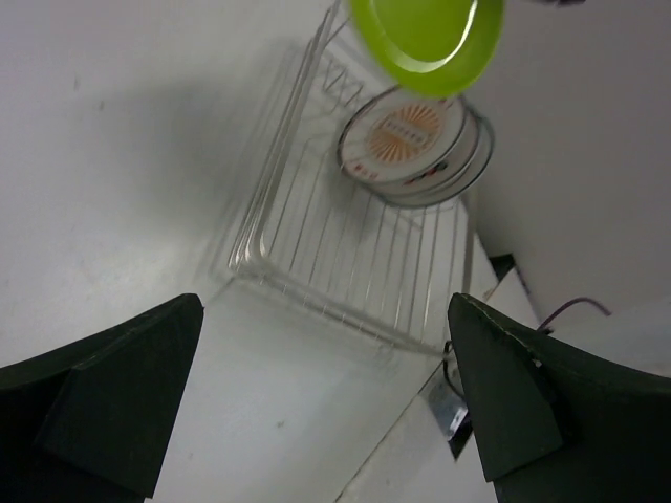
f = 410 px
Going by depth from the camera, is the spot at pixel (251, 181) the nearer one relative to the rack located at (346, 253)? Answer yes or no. yes
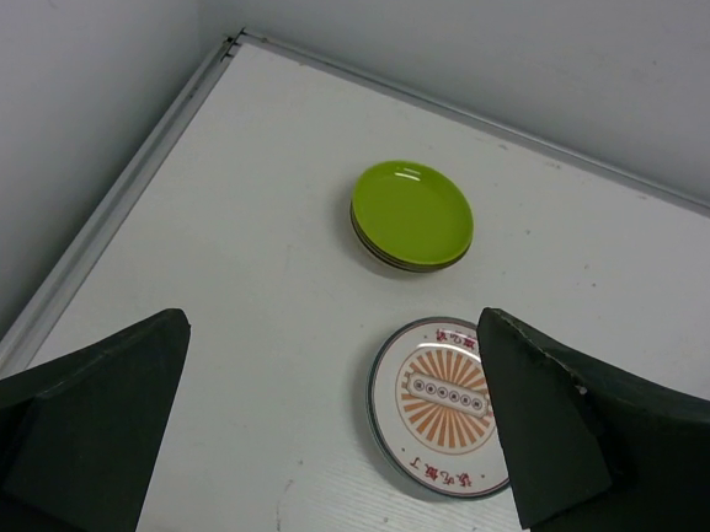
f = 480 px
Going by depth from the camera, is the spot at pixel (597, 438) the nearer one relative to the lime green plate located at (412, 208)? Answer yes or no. yes
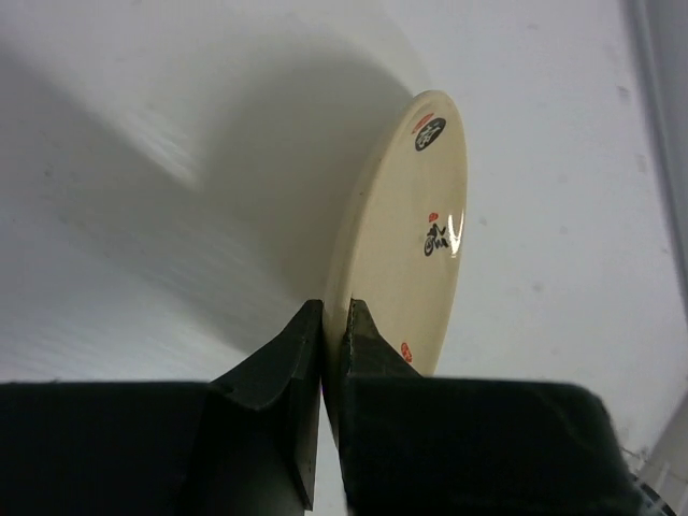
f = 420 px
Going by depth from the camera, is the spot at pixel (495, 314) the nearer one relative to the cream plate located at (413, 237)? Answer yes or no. no
